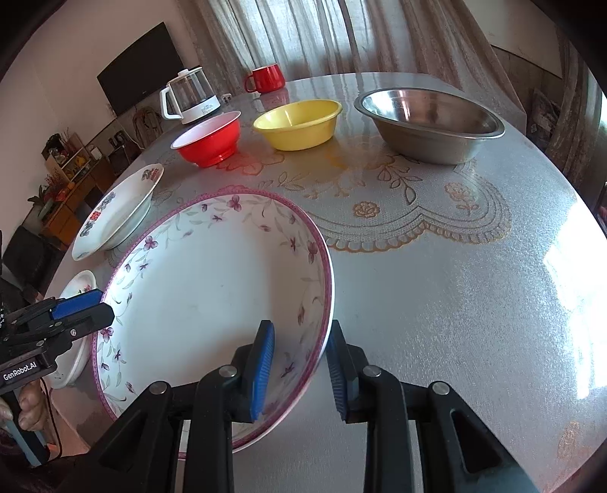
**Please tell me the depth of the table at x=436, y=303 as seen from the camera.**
0.122 metres

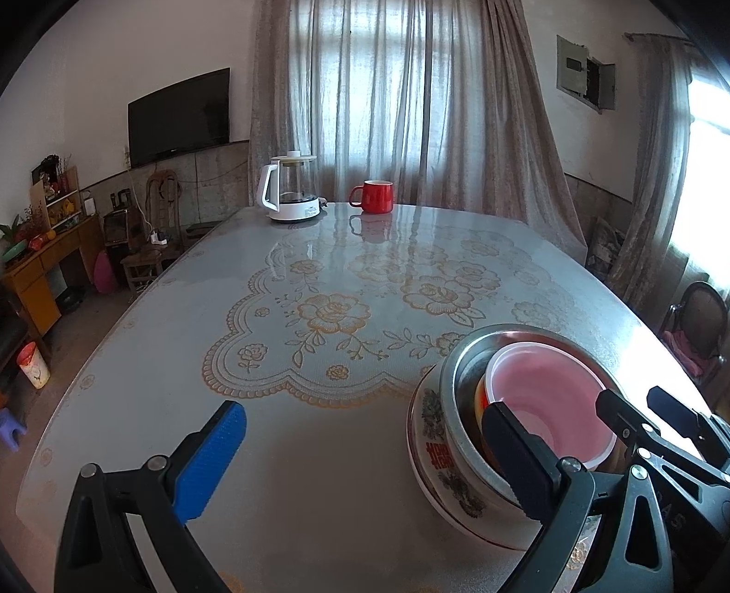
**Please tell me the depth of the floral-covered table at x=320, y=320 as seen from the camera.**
0.339 metres

